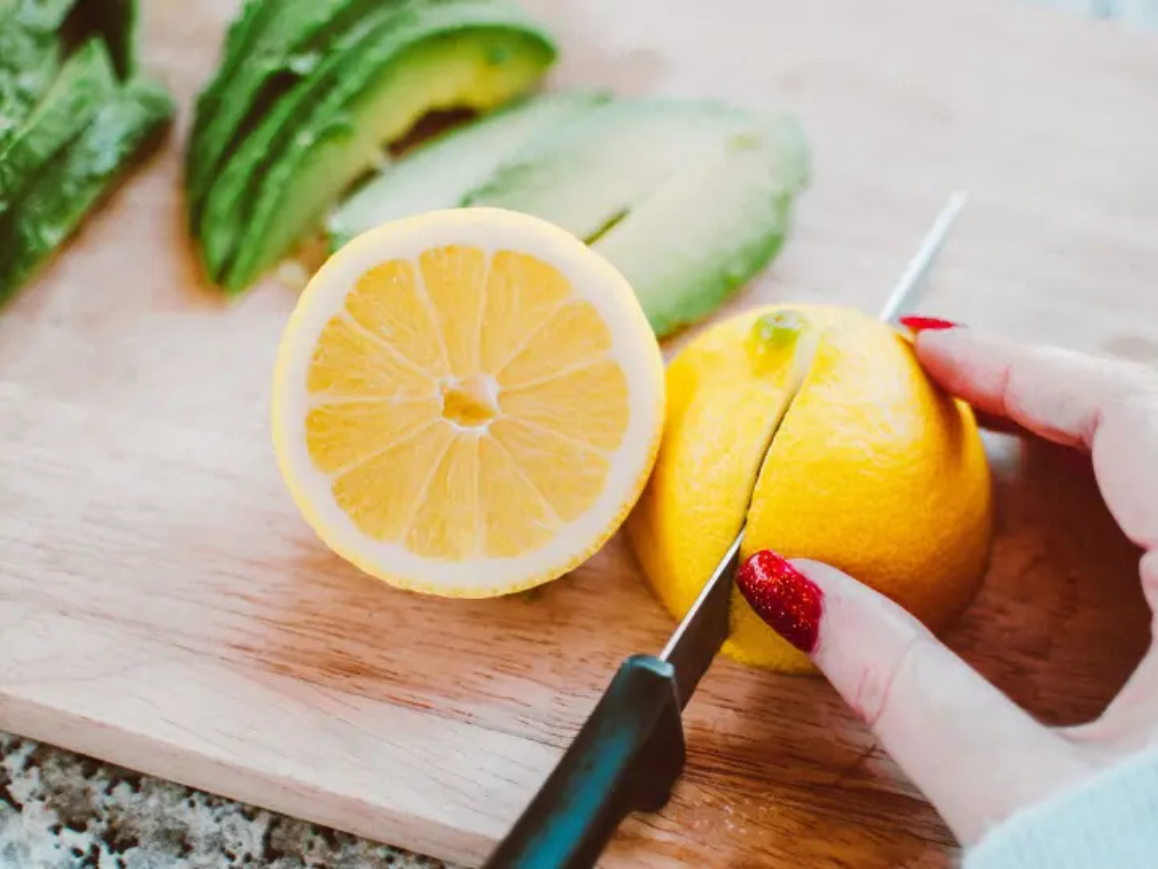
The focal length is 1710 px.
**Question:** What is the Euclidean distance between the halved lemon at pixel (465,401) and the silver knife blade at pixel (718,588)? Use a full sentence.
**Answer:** The Euclidean distance from the halved lemon at pixel (465,401) to the silver knife blade at pixel (718,588) measures 0.051 m.

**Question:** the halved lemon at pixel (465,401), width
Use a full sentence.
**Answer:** The halved lemon at pixel (465,401) has a width of 0.062 m.

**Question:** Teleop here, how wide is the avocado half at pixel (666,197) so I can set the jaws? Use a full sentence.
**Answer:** The width of the avocado half at pixel (666,197) is 0.064 m.

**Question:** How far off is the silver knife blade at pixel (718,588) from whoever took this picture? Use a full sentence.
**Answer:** The picture puts the silver knife blade at pixel (718,588) at a depth of 0.270 m.

